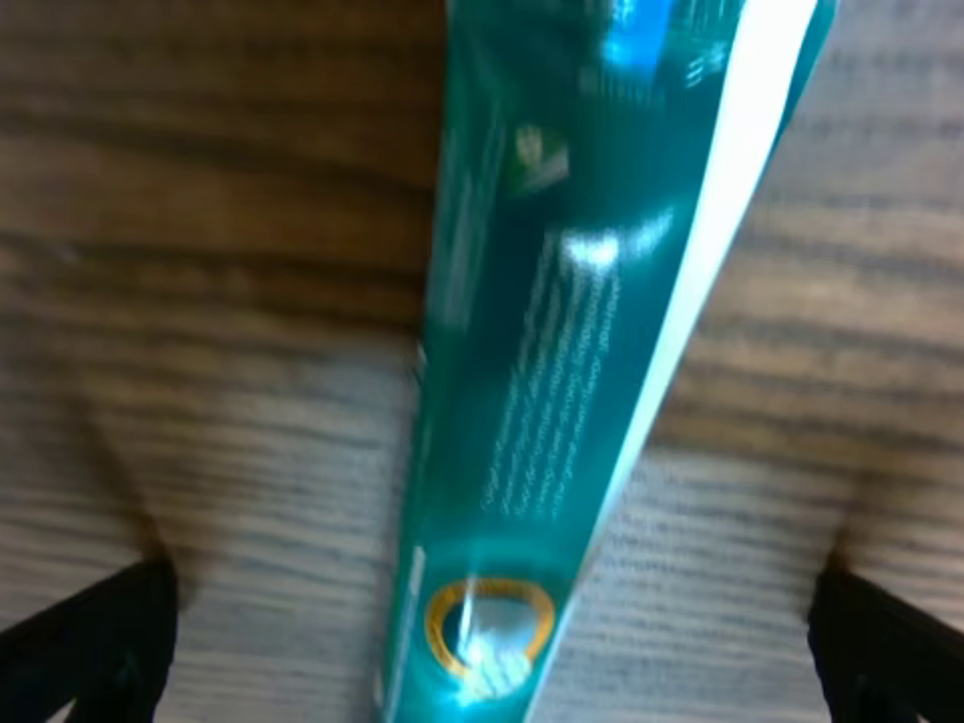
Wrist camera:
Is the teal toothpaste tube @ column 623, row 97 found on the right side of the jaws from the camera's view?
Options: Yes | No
Yes
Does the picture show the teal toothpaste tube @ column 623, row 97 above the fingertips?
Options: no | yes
yes
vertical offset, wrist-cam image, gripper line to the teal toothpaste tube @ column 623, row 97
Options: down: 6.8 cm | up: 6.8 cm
up: 6.8 cm
